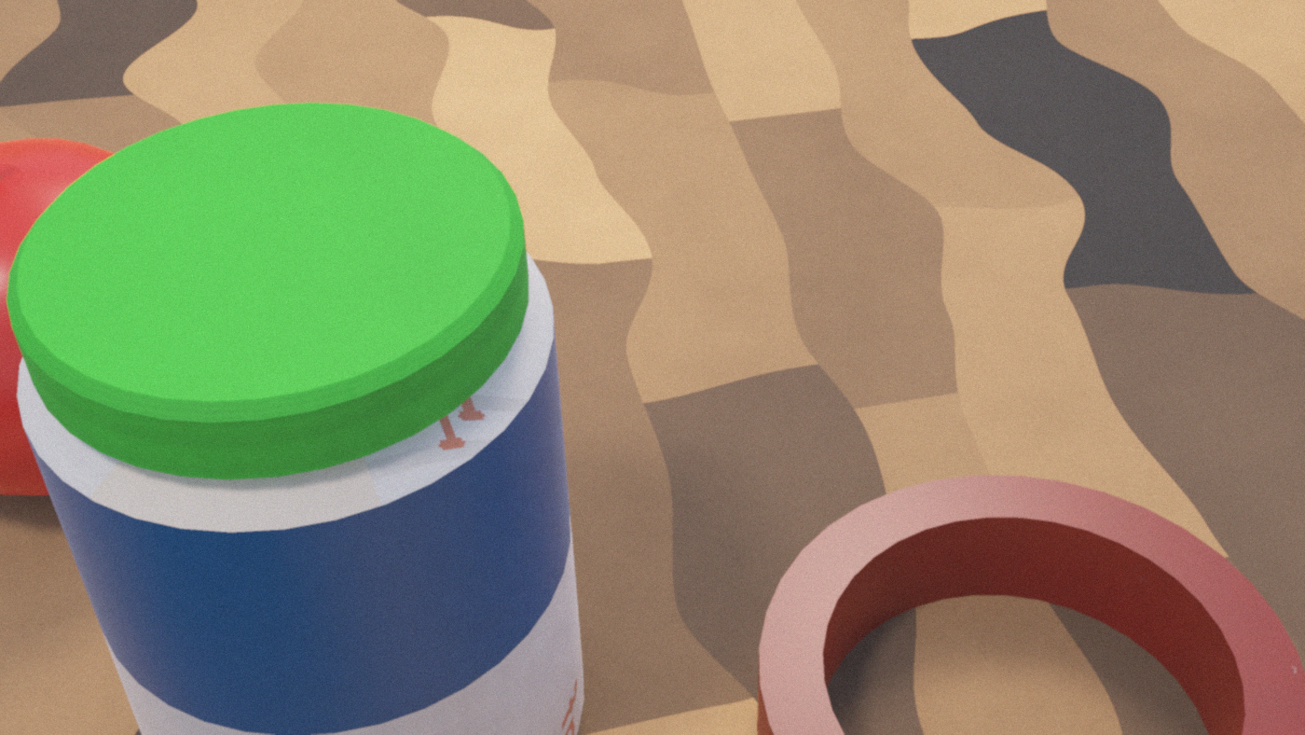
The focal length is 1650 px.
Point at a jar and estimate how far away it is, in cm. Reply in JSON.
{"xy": [307, 428], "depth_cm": 22.5}
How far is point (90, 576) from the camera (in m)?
0.258
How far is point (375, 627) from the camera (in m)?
0.250
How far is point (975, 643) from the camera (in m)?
0.339
